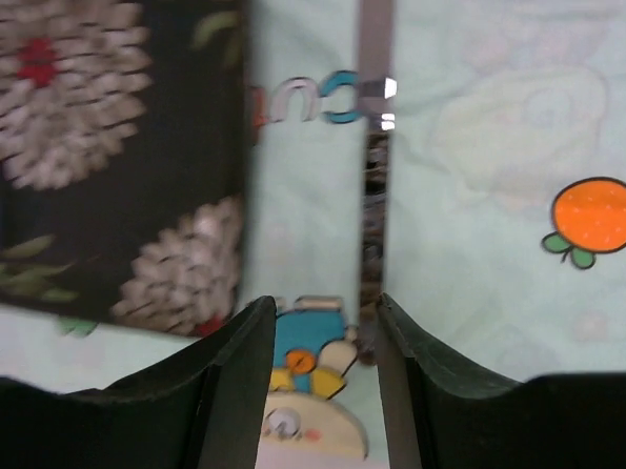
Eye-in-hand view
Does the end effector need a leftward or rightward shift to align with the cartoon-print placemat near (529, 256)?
right
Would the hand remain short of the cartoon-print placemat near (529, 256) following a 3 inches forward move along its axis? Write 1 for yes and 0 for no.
0
